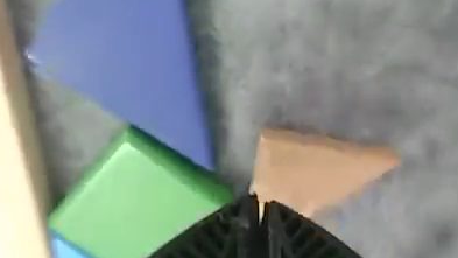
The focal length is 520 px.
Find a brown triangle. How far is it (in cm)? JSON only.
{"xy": [321, 167], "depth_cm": 12.5}
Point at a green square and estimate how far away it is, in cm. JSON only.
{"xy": [132, 196], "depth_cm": 12.7}
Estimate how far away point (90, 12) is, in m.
0.111
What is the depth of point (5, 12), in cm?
11.9
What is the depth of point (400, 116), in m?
0.128
